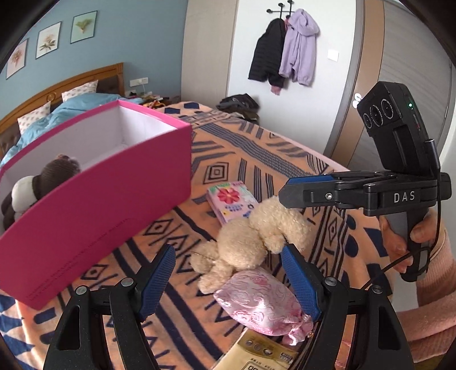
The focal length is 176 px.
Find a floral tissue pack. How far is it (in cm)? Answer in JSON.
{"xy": [232, 200], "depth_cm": 21.2}
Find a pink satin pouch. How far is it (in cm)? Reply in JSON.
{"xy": [256, 301], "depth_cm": 11.2}
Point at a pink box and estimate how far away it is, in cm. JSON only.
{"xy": [108, 197], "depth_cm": 13.3}
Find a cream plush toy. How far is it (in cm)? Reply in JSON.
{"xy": [250, 236], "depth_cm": 14.3}
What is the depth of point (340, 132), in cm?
111.0
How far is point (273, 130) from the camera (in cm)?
152.8
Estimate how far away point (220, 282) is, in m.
0.137
